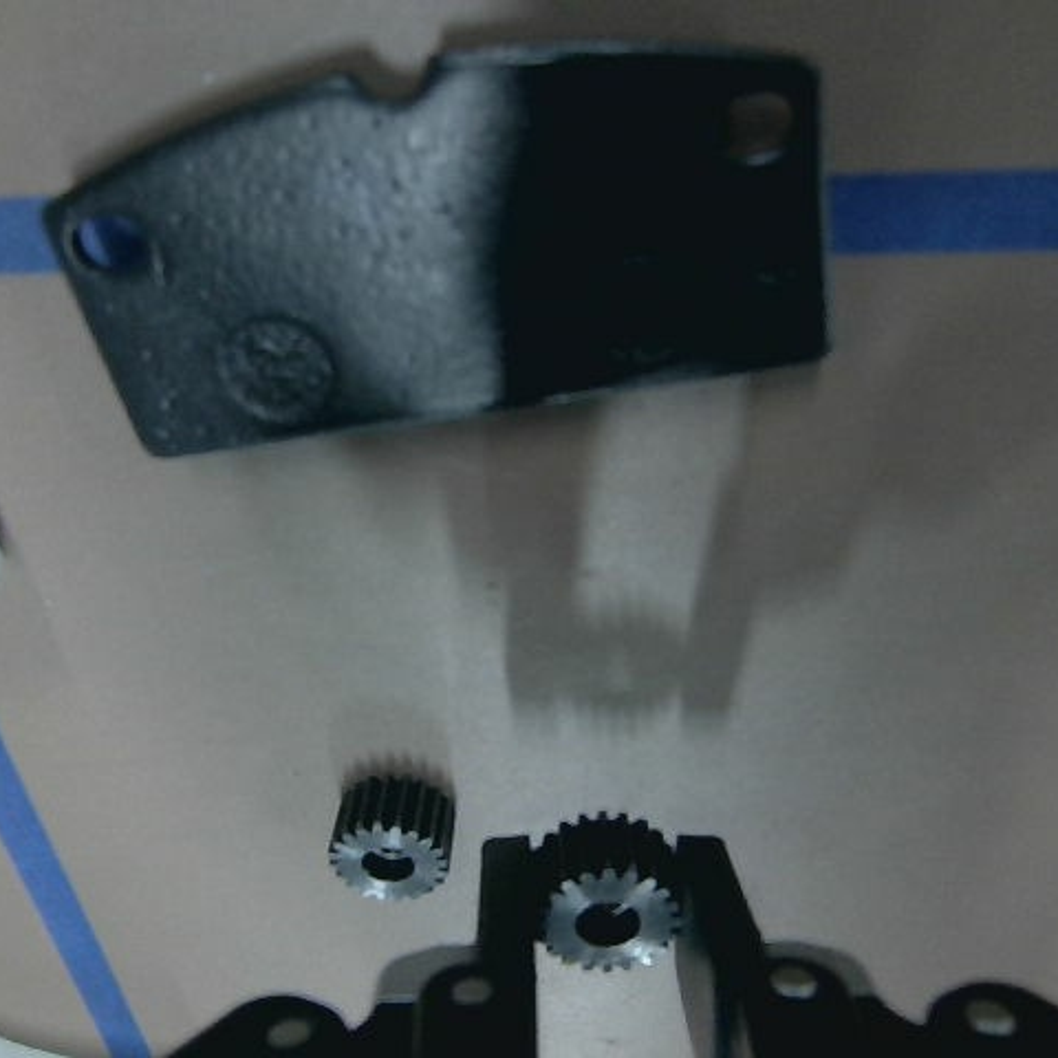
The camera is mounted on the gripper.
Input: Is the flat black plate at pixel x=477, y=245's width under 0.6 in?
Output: no
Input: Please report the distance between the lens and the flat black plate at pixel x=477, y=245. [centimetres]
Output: approx. 11.8 cm
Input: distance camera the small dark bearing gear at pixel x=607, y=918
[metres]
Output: approx. 0.149 m
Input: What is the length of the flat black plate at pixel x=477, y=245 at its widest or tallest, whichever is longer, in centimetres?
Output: approx. 8.8 cm
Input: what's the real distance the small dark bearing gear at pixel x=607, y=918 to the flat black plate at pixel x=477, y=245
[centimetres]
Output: approx. 9.6 cm
